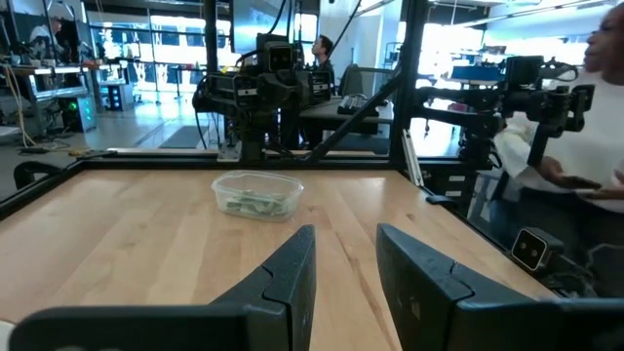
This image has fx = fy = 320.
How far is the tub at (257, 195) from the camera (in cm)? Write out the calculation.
Actual span ≈ 13.7 cm
Opposite edges: (213, 190), (297, 199)
Apparent span = √((297 − 213)² + (199 − 190)²) = 84 px
Distance from the camera = focal length × actual span / apparent span = 320 × 13.7 / 84 = 52.2 cm
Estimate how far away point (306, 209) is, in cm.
56.0
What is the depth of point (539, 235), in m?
0.402
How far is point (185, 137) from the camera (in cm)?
406.6
